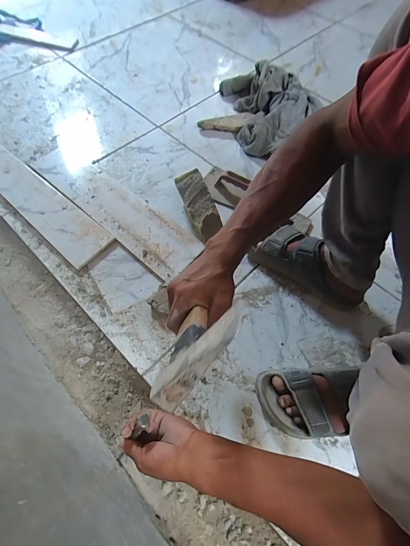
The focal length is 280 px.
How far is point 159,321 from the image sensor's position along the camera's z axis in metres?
0.55

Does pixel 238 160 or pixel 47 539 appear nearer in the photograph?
pixel 47 539

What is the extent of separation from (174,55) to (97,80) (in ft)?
1.02

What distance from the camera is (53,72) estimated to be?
0.86m

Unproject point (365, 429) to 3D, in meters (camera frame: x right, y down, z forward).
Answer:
(0.105, 0.105, 0.196)

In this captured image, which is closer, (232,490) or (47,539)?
(47,539)

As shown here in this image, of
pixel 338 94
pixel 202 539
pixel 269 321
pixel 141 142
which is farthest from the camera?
pixel 338 94

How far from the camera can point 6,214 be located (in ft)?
2.00

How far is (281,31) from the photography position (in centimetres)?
121.5

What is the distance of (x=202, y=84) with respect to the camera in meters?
0.97

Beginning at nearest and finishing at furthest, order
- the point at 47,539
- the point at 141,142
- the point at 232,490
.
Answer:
the point at 47,539
the point at 232,490
the point at 141,142

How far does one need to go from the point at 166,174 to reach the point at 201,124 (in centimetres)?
21.8

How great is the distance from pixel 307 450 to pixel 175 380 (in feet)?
1.29

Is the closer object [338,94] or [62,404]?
[62,404]

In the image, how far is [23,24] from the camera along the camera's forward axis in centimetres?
91.8

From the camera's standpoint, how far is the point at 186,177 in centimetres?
63.6

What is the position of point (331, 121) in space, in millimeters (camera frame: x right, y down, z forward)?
(143, -176, 351)

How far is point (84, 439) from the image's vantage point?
33.9 centimetres

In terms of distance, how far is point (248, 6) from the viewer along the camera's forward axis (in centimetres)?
130.0

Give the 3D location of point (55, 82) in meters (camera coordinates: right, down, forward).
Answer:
(-0.475, -0.594, 0.846)

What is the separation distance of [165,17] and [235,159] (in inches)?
33.94

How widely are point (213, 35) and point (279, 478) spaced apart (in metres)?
1.42
